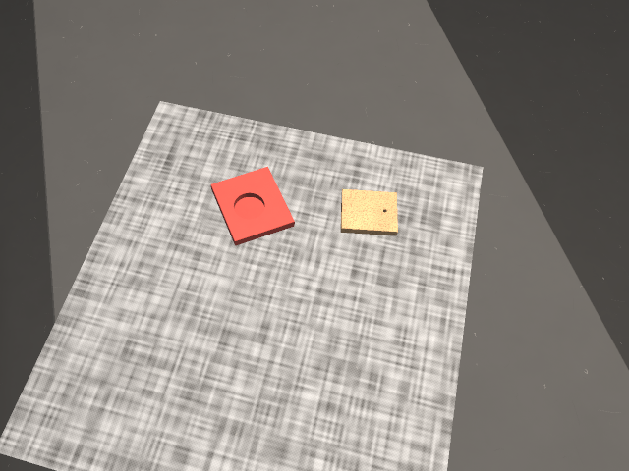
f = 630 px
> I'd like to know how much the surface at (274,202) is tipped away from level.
0 degrees
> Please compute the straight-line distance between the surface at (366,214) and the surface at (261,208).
11.4 cm
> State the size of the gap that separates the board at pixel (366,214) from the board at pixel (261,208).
5.0 cm
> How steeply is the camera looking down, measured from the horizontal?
59 degrees
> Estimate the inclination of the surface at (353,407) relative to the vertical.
90 degrees
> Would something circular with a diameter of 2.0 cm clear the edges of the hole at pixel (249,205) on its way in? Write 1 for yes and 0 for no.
1
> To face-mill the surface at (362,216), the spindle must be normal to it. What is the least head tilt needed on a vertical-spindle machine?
0 degrees
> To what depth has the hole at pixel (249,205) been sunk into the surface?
0.8 cm
